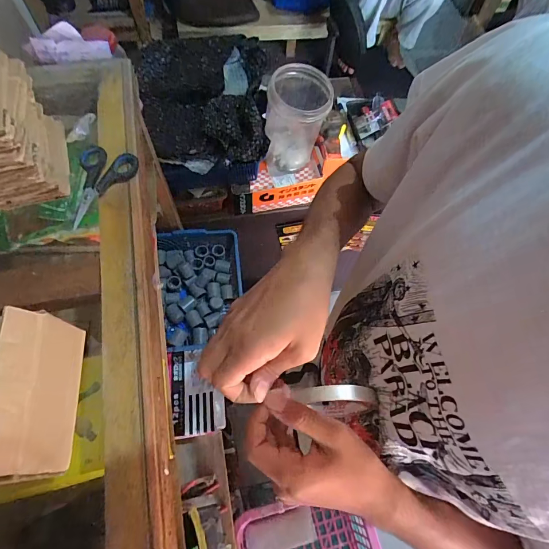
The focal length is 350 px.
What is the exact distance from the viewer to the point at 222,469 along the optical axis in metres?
0.783

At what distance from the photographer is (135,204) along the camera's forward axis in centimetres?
42.2

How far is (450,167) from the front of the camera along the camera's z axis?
250mm

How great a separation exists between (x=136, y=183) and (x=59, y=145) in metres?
0.110

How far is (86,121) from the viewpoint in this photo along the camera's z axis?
0.453 m

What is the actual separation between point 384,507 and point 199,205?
2.474 feet

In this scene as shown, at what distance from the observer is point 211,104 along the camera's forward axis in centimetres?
77.5

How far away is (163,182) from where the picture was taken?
0.727 m

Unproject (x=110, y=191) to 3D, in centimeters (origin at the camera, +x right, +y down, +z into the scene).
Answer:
(-19.5, -10.0, 42.1)

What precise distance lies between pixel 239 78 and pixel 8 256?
0.609 metres

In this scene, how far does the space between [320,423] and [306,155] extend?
728 millimetres

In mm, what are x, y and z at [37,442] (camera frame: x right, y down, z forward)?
(-178, 126, 266)

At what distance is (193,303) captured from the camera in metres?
0.831

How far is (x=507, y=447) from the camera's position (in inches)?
8.53

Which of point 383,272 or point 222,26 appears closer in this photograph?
point 383,272

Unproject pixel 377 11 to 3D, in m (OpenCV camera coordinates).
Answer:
(0.495, -1.262, 1.670)

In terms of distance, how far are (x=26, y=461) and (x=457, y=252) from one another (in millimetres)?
339

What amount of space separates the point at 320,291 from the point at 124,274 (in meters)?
0.219

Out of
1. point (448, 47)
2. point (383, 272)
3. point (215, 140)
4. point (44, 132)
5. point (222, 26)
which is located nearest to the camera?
point (383, 272)

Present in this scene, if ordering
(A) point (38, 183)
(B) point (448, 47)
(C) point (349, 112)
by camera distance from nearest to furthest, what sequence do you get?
(A) point (38, 183) → (C) point (349, 112) → (B) point (448, 47)

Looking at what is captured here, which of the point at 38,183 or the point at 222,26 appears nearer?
the point at 38,183

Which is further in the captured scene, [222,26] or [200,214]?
[222,26]

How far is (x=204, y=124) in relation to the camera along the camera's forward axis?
75.3cm
